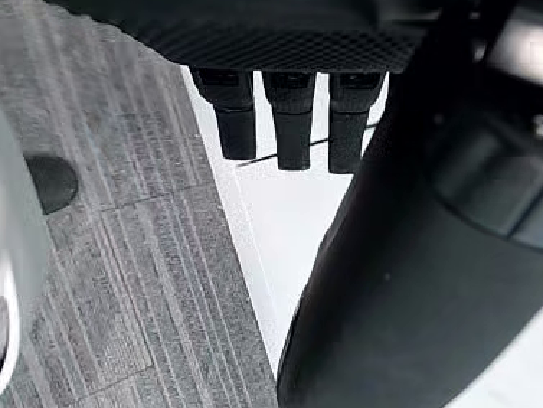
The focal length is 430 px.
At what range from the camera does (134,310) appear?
1.887 feet

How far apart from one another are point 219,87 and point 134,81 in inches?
19.49

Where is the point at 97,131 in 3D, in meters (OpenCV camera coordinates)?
(-0.212, -0.090, 0.559)

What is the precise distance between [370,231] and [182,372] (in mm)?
604

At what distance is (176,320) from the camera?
595mm

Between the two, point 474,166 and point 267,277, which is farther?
point 267,277

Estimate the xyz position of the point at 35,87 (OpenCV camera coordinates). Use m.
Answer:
(-0.272, -0.136, 0.535)

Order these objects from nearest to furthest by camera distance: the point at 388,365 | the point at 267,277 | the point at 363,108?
the point at 388,365, the point at 363,108, the point at 267,277

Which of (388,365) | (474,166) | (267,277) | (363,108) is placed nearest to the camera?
(474,166)

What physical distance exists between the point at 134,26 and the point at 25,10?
1.850 feet

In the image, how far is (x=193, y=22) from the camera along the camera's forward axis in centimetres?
6.5

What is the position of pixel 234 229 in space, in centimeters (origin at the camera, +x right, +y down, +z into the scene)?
(-5.0, 3.5, 60.7)

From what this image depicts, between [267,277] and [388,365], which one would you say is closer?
[388,365]

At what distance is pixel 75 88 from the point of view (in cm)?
55.0

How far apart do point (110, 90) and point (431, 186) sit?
58.1cm

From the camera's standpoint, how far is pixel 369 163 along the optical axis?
51mm

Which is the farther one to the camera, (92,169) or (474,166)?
(92,169)

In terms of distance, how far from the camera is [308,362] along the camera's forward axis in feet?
0.222

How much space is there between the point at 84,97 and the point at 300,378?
0.557 m

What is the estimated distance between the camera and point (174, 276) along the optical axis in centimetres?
59.4

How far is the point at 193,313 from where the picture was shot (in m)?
0.603

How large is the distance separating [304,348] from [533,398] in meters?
0.201

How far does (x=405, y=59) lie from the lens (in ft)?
0.245
